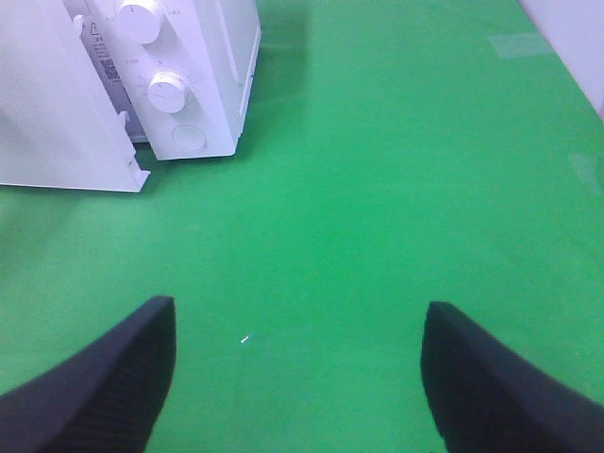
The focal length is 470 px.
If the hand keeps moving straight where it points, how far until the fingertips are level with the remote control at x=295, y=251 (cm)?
I can't find the remote control in this picture.
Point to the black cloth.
I can't tell, because I don't see any black cloth.
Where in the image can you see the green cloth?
x=377, y=189
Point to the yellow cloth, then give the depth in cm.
I can't spot any yellow cloth.
